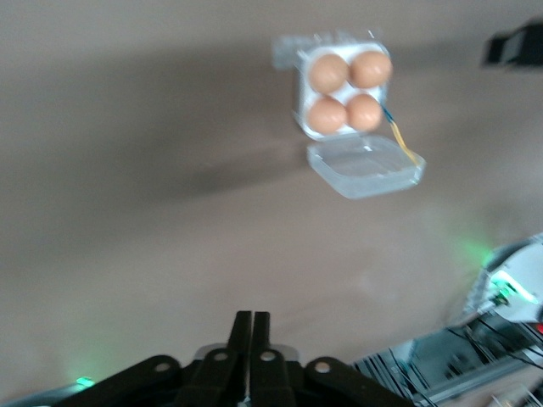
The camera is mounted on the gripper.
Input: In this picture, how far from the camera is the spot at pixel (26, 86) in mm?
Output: Looks like 296 millimetres.
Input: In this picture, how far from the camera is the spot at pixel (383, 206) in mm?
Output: Looks like 545 millimetres.
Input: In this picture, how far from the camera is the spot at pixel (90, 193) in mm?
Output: Looks like 369 millimetres.
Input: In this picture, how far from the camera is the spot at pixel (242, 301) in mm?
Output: Looks like 555 millimetres.
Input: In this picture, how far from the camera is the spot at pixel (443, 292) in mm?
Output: Looks like 781 millimetres.
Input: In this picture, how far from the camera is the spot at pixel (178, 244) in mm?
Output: Looks like 447 millimetres.
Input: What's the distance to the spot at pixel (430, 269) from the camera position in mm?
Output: Somewhere near 702 millimetres.
